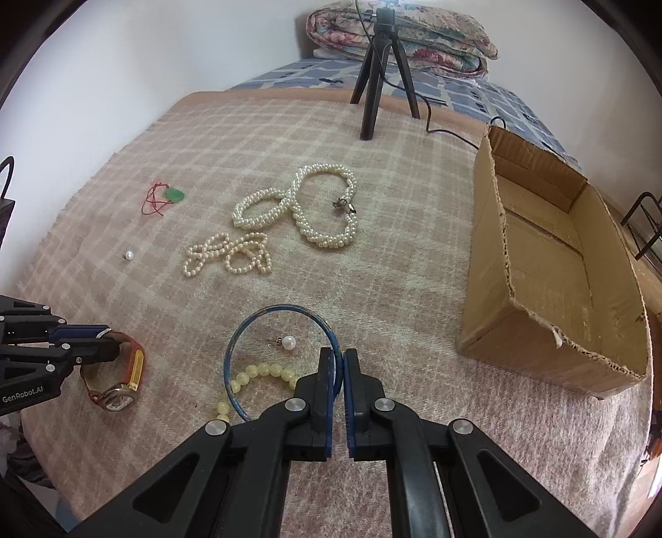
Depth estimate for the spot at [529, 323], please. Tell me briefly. About 8.7 centimetres.
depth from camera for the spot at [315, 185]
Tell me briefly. I'd say 22.3 centimetres.
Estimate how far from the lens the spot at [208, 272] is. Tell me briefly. 17.5 centimetres from the camera.
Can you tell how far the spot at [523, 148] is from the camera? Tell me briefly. Estimated at 20.4 centimetres.
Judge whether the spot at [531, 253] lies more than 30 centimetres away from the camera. nope
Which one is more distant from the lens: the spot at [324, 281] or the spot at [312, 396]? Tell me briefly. My answer is the spot at [324, 281].
